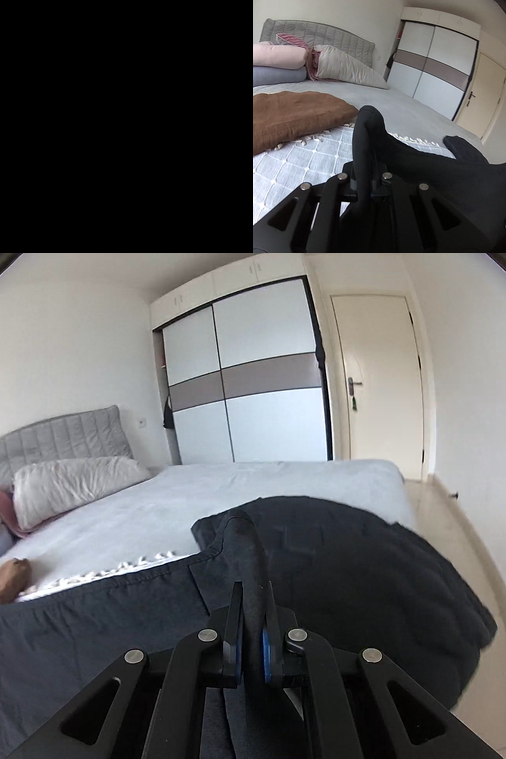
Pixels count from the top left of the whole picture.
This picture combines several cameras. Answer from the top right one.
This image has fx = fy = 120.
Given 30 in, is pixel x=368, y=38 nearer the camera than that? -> no
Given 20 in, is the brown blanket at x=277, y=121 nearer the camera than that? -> yes
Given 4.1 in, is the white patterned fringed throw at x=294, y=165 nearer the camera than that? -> no
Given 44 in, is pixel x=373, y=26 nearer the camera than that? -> no
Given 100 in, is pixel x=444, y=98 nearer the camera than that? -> yes
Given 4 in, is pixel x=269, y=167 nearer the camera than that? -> no
